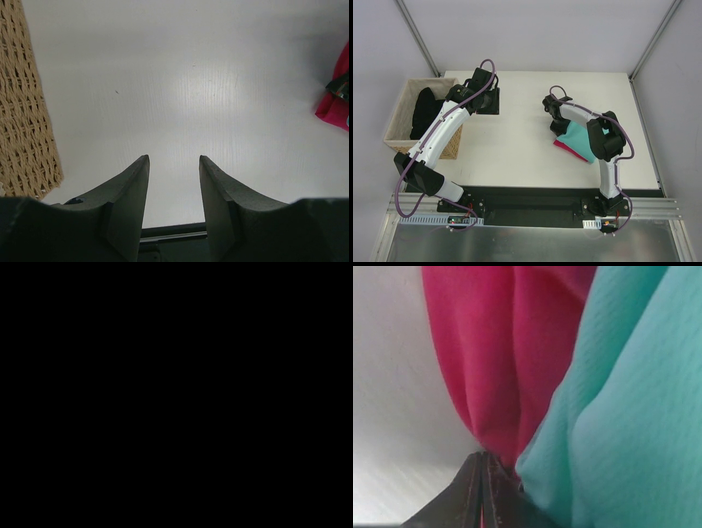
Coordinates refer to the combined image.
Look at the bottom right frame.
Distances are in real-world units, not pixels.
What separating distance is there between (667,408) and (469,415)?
70mm

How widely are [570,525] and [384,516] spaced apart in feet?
0.315

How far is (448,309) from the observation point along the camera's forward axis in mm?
108

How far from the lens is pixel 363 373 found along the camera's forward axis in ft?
0.386

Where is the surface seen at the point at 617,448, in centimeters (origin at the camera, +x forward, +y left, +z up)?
(7.6, -1.8, -1.0)

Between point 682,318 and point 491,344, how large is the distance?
0.054 meters

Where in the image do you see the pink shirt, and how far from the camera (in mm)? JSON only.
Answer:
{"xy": [483, 327], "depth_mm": 106}

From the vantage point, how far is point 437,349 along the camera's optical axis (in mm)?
114

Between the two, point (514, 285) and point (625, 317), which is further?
point (514, 285)

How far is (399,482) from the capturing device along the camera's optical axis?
14.3 cm

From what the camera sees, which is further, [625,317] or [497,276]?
[497,276]

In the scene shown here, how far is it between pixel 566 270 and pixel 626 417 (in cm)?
4.1

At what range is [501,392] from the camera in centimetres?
11.3

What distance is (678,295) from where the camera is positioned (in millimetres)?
67

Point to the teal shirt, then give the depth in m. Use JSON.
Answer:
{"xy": [674, 375], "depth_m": 0.069}

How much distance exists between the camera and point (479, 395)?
115mm

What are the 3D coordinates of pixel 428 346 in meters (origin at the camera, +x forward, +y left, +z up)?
(0.118, 0.032, 0.016)

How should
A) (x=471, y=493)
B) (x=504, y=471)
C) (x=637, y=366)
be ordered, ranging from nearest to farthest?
(x=637, y=366), (x=471, y=493), (x=504, y=471)

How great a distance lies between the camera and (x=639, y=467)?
2.95 inches
